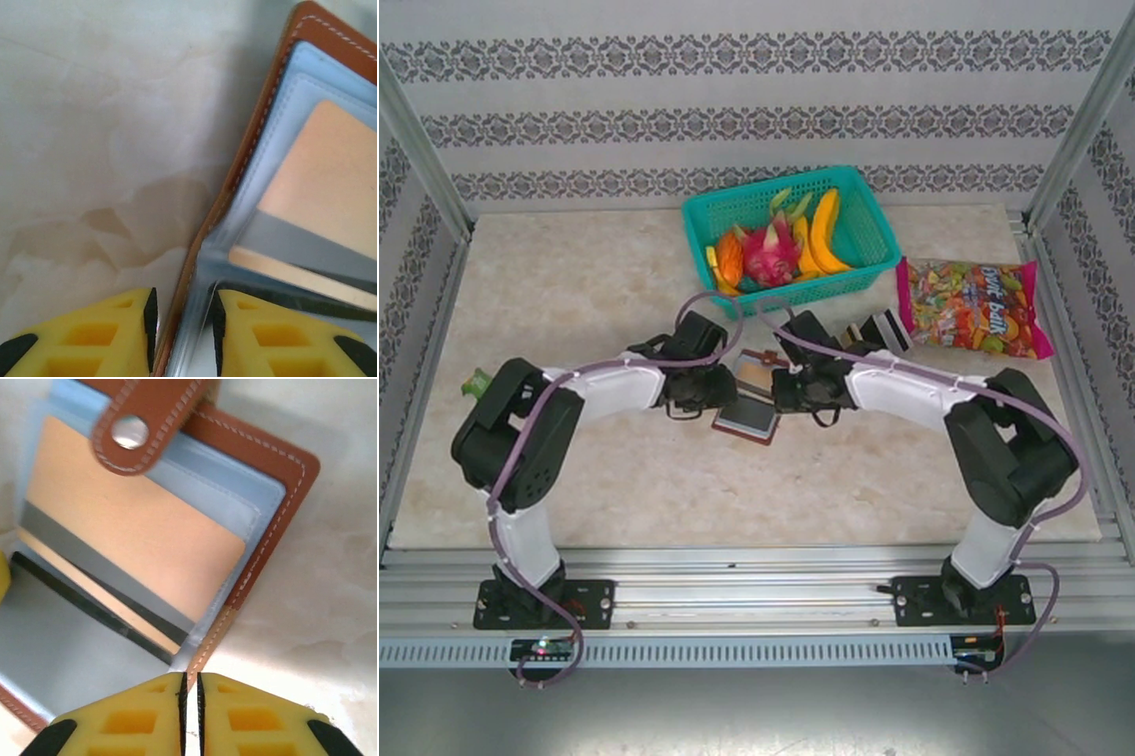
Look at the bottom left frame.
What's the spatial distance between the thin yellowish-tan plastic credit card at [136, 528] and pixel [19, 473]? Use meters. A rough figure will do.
0.08

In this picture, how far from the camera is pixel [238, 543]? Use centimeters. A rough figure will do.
10

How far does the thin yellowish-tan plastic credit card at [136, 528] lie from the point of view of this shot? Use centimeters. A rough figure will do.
11

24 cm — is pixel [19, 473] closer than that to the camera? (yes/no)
yes

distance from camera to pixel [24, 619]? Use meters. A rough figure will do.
0.14

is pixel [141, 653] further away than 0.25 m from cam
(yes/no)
no

